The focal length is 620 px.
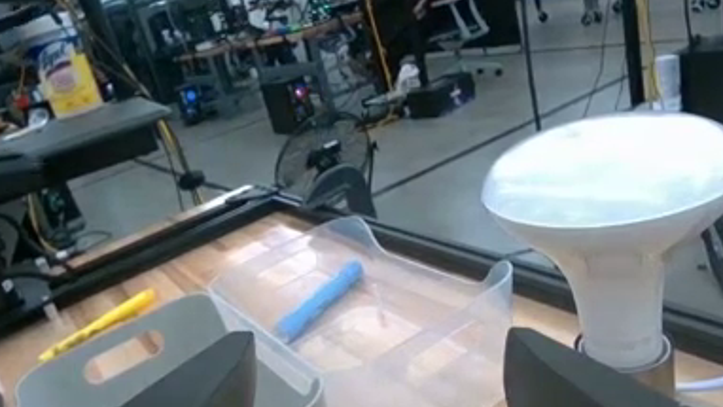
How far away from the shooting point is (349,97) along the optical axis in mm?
4392

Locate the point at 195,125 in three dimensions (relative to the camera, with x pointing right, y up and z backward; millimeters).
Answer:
(-1343, 621, -4943)

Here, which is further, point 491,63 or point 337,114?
point 491,63

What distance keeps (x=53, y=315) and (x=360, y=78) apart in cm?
381.3

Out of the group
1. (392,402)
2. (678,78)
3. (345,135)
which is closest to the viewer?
(392,402)

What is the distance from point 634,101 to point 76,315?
2913 mm

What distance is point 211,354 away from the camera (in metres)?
0.090

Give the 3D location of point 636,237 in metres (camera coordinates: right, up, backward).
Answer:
(0.097, -0.012, -0.221)

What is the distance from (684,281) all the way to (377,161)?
6.161 feet

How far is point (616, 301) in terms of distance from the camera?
250 mm

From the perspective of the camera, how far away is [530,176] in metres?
0.244

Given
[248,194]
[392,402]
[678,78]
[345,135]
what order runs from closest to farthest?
[392,402] < [248,194] < [678,78] < [345,135]

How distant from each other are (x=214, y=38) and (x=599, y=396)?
15.343 ft

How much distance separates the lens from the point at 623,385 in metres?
0.082

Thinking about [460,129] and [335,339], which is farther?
[460,129]

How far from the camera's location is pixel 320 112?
392.0cm

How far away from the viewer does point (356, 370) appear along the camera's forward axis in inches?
12.04

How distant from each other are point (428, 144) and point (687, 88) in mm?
1507

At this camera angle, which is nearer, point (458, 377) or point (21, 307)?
point (458, 377)

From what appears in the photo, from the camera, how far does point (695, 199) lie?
21.6 cm

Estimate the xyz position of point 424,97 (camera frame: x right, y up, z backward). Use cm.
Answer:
(40.1, 67.8, -405.5)

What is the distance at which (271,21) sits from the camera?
429.2cm

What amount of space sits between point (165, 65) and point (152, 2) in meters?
0.426
